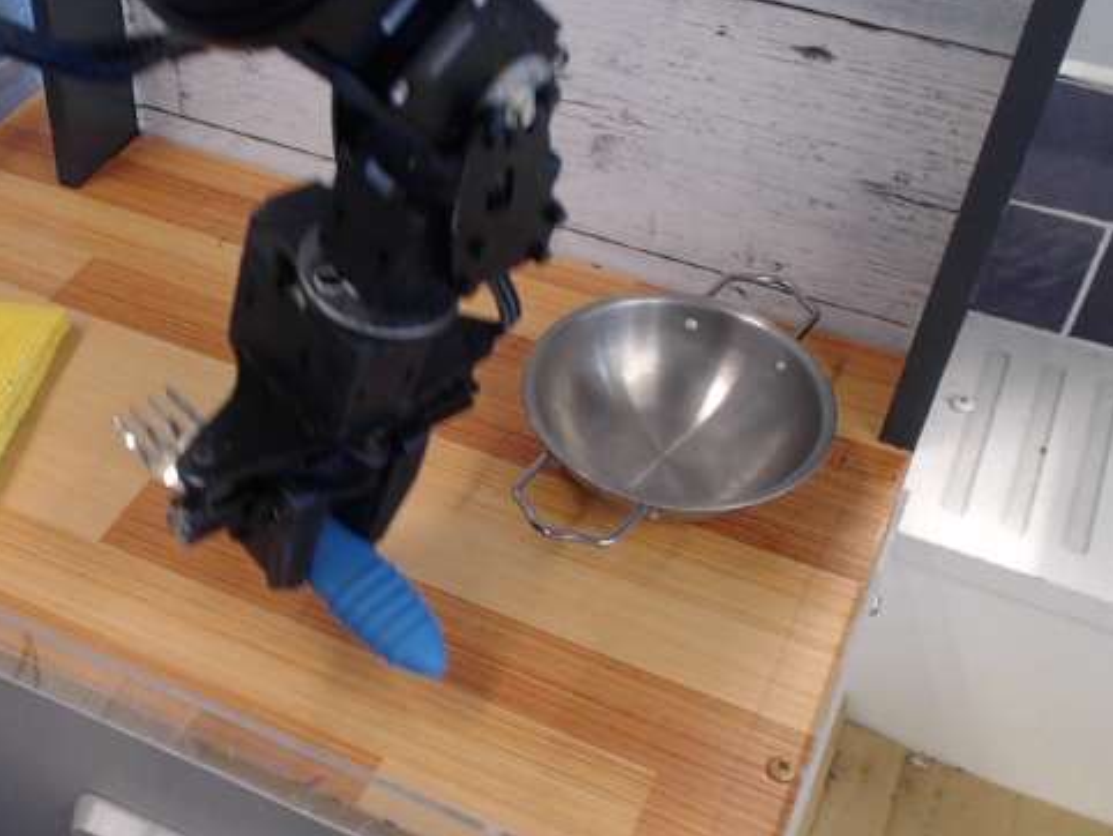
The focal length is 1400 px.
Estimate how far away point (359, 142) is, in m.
0.309
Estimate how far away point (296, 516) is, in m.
0.364
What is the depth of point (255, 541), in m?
0.402
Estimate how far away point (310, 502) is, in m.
0.364
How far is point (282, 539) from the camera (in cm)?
37.1
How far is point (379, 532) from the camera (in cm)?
41.4
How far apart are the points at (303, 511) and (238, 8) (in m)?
0.175
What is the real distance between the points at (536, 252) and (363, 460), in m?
0.094
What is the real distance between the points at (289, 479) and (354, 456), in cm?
2.8
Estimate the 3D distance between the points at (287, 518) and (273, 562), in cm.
2.3
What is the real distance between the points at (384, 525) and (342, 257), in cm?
11.0
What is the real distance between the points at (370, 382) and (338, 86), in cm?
7.5
